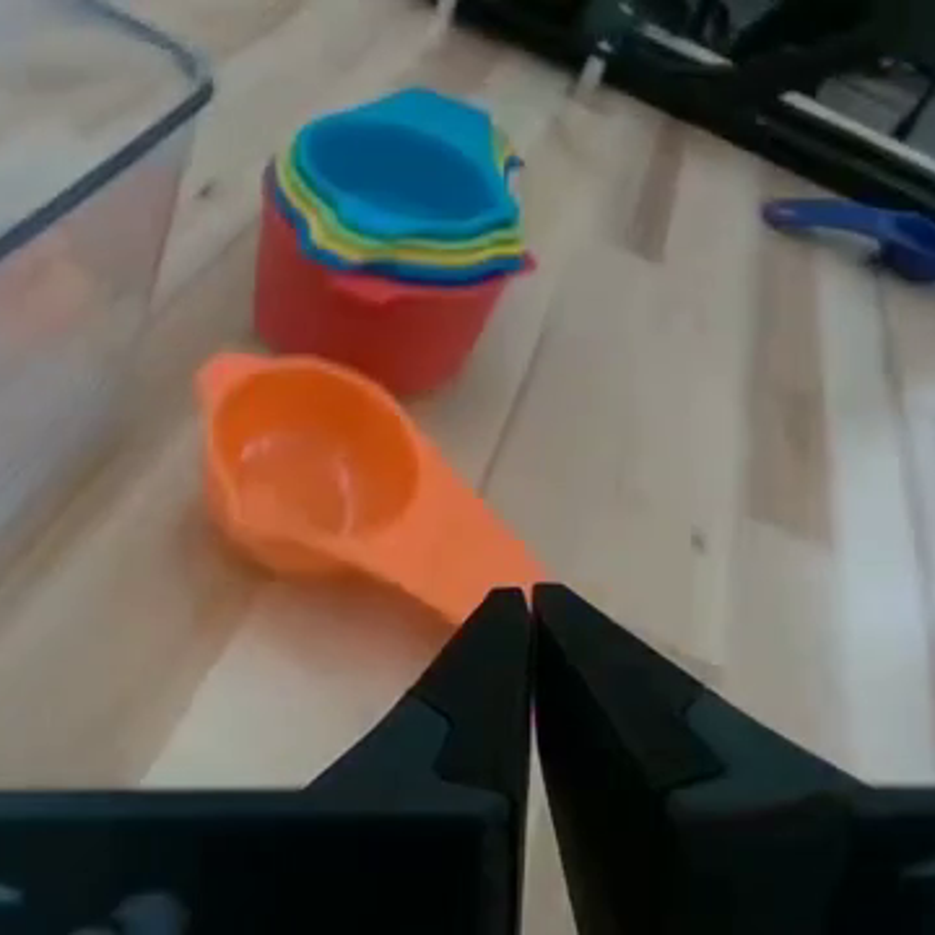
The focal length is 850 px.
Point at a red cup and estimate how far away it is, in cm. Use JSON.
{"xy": [398, 328], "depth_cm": 25.0}
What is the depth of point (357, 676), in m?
0.213
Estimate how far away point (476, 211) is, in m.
0.262
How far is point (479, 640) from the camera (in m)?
0.087
